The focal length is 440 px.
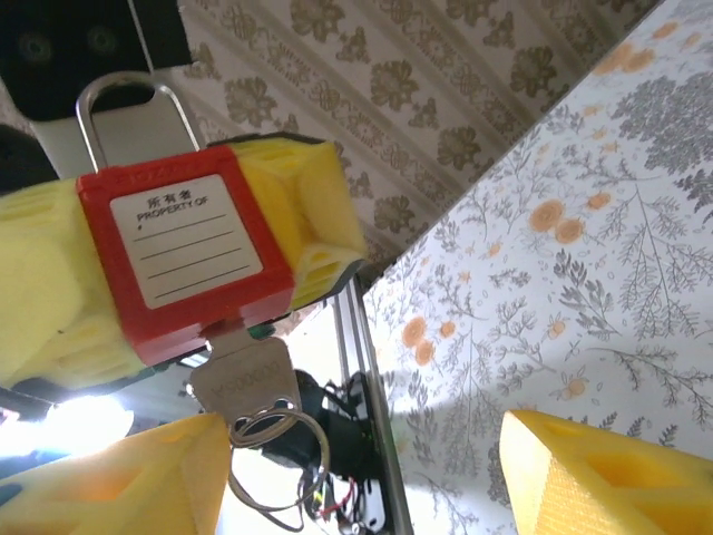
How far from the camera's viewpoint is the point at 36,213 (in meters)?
0.08

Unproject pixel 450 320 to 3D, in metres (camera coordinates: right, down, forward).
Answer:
(0.104, 0.061, 0.498)

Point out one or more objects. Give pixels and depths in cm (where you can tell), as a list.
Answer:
- shackle [124, 78]: 14.1 cm
- key [240, 380]
- padlock [179, 239]: 9.7 cm

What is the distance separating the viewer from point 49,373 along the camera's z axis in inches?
3.48

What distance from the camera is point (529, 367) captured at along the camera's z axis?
38.6 centimetres

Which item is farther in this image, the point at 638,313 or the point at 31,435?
the point at 31,435

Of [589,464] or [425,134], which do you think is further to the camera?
[425,134]

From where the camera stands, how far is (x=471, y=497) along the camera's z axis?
0.37 m

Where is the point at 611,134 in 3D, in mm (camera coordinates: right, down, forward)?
(264, -139, 452)

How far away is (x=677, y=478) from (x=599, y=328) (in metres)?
0.33

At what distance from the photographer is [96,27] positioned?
133mm

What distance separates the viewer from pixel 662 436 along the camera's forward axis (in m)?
0.28

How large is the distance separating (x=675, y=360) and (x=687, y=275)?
0.222 feet

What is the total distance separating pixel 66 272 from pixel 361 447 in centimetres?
44.6

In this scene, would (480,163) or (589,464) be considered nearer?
(589,464)

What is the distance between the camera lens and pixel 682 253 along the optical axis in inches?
13.12

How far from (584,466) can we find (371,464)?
0.44 meters

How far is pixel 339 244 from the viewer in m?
0.10
